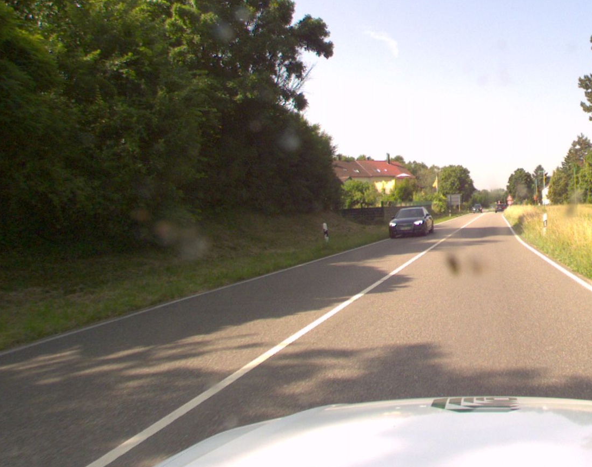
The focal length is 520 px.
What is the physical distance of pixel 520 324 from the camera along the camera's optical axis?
6074 mm

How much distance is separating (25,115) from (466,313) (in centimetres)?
962

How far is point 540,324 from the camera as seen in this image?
5874 millimetres

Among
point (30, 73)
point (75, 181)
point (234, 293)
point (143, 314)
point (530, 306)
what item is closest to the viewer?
point (530, 306)

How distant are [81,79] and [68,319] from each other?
826cm

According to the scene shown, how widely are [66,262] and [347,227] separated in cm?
1963

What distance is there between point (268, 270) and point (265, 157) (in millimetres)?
12521

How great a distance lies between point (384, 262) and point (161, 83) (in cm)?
796

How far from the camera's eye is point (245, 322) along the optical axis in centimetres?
779

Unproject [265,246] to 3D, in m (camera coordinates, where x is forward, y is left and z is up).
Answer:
(21.94, 0.91, -0.49)

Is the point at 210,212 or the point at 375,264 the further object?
the point at 210,212

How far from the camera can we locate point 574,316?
6.21 metres

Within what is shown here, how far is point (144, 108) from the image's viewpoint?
16.7 metres

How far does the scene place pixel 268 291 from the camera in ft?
35.4

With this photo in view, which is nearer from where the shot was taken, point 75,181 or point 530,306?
point 530,306

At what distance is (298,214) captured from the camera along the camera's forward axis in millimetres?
30501

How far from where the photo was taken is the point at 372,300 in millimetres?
8361

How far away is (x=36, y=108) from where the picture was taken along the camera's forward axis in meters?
12.4

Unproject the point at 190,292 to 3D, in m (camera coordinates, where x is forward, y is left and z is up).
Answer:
(11.66, 1.86, -1.12)

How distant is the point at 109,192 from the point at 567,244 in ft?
38.8

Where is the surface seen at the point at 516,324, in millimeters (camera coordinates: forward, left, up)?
(6059, -2679, -1136)

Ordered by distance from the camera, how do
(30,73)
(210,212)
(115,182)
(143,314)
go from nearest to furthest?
1. (143,314)
2. (30,73)
3. (115,182)
4. (210,212)

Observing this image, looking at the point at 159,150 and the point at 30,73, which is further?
the point at 159,150
